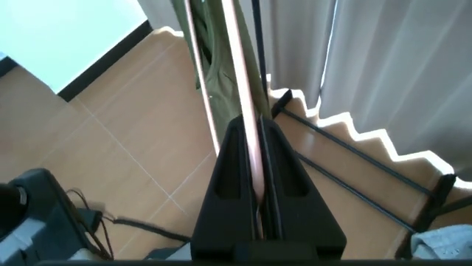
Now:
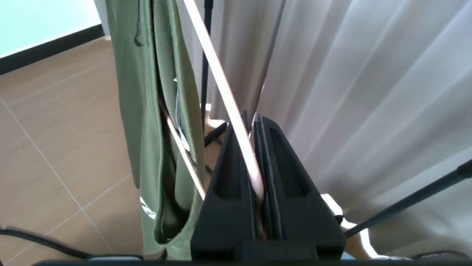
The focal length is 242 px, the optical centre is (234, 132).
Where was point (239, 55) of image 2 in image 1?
[294, 11]
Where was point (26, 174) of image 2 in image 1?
[120, 171]
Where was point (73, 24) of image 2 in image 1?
[125, 27]
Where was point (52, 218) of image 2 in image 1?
[149, 207]
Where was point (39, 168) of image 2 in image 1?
[129, 165]
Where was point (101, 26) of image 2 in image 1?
[148, 21]
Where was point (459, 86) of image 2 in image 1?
out of view
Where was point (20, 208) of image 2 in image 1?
[123, 201]
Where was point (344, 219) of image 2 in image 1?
[458, 179]
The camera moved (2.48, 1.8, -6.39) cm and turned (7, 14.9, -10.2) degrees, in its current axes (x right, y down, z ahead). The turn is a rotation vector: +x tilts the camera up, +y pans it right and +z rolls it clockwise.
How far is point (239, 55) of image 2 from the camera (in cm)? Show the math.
Same point in image 1: (294, 11)
Lens distortion: small
With the camera's turn undone = (294, 11) rotated by (-7, -14.9, 10.2) degrees = (245, 56)
Disparity in x = 245 - 239 = 6 px, too small to triangulate
Estimated depth: about 100.9 cm
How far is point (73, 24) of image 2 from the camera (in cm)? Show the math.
Same point in image 1: (125, 27)
Lens distortion: small
With the camera's turn undone = (125, 27) rotated by (-7, -14.9, 10.2) degrees = (68, 22)
Disparity in x = 68 - 73 = -5 px, too small to triangulate
Estimated depth: about 165.4 cm
